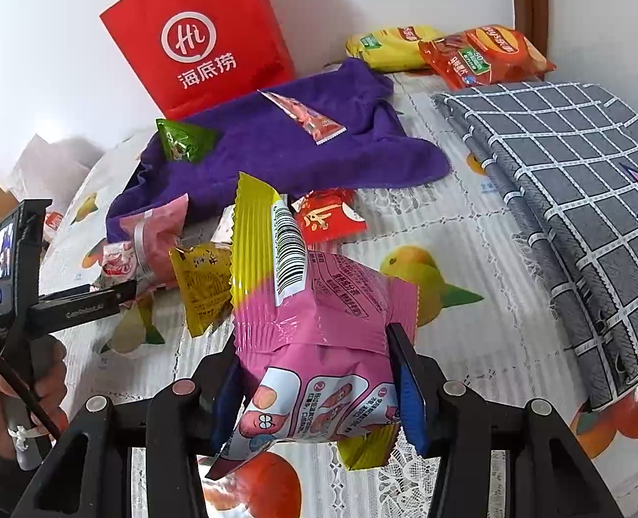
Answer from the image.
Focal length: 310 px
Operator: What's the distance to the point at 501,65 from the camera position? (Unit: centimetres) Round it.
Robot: Somewhere near 29 centimetres.
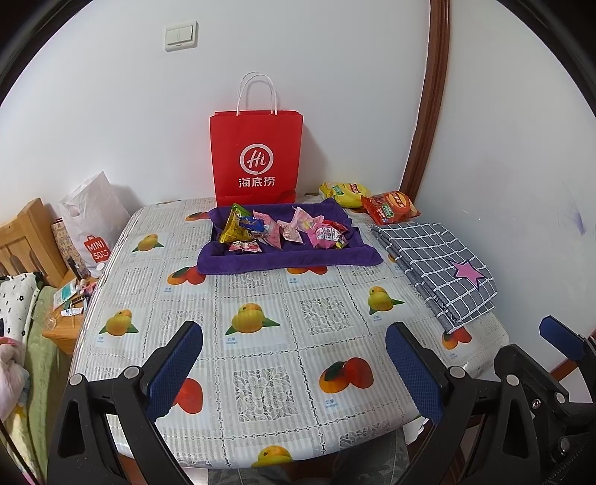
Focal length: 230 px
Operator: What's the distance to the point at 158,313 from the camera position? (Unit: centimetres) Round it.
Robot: Somewhere near 35 centimetres.
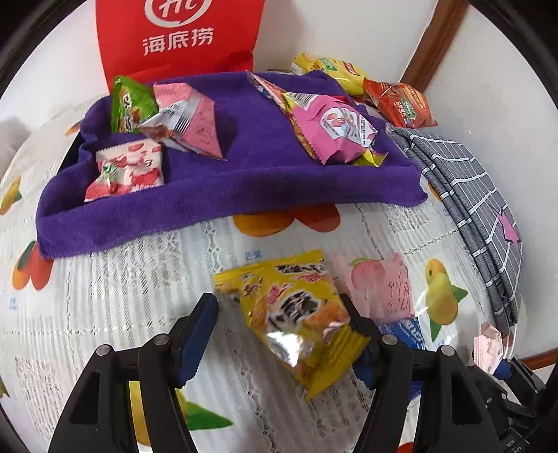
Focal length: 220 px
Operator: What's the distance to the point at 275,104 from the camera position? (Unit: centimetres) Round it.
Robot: Somewhere near 23 centimetres.
